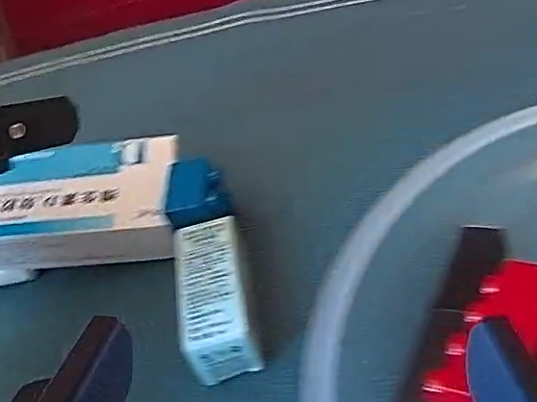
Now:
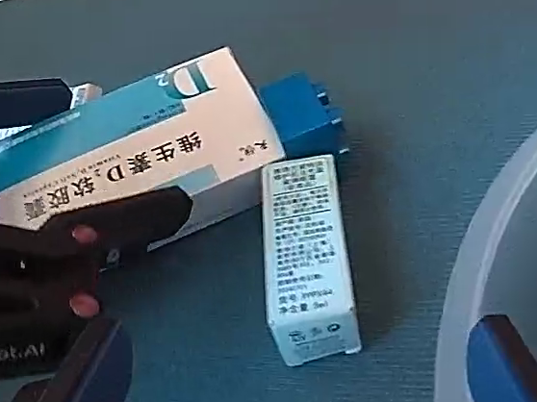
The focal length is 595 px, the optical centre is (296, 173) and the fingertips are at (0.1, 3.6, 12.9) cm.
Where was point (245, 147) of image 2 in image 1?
[144, 210]
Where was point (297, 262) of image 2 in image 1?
[203, 301]
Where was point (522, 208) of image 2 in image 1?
[383, 249]
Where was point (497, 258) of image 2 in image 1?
[358, 291]
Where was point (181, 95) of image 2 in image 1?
[122, 162]
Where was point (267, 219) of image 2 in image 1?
[179, 269]
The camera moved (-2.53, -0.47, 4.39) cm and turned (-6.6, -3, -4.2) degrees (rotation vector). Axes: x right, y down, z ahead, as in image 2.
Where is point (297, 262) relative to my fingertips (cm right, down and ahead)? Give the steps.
Same point in image 1: (203, 301)
Lens distortion: small
Without the rotation = (203, 301) rotated by (6.6, 3, 4.2) degrees = (230, 224)
Shift in x = 230 − 297 = -67 px
Pixels from centre = 230 − 296 = -66 px
Depth = (focal length × move right − pixels from centre × move ahead) ÷ shift = (595 × (-2.53) − (-66) × 4.39) ÷ (-67) = (-1505.35 − (-289.74)) ÷ (-67) = -1215.61 ÷ (-67) = 18.1 cm
Right of the camera = (x − centre x) × depth ÷ focal length = (297 − 296) × 18.1 ÷ 595 = 0.0 cm
Down from the camera = (y − centre y) × depth ÷ focal length = (262 − 173) × 18.1 ÷ 595 = 2.7 cm
From the fingertips = (right, down, depth) − fingertips = (0.0, 2.7, 18.1) − (0.1, 3.6, 12.9) = (-0.1, -0.9, 5.2) cm
Would closing now pinch that exact spot? no
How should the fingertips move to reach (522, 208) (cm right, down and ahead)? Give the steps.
Same point in image 1: (383, 249)
Lens distortion: too large to triangulate
Estimated depth ≈ 15.5 cm
Right of the camera ≈ 6.2 cm
Down from the camera ≈ 1.0 cm
From the fingertips = (right, down, depth) − fingertips = (6.2, 1.0, 15.5) − (0.1, 3.6, 12.9) = (6.1, -2.6, 2.6) cm
Would closing now pinch that exact spot? no
